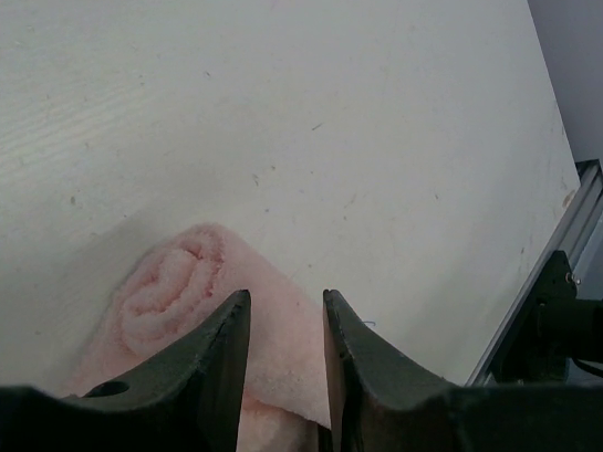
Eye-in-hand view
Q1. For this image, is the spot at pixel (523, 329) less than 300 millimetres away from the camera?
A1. No.

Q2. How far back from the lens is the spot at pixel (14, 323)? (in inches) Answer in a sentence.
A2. Along the camera's viewing axis, the spot at pixel (14, 323) is 7 inches out.

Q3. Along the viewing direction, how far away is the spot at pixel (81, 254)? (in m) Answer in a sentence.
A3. Seen from the camera, the spot at pixel (81, 254) lies at a depth of 0.20 metres.

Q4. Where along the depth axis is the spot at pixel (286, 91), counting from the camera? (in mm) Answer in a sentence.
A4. From the viewpoint of this photo, the spot at pixel (286, 91) is 279 millimetres away.

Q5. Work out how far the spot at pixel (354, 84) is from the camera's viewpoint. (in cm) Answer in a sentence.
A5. The spot at pixel (354, 84) sits 32 centimetres from the camera.

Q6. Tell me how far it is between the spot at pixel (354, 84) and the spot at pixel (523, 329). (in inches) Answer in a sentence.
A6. The spot at pixel (354, 84) and the spot at pixel (523, 329) sit about 12 inches from each other.

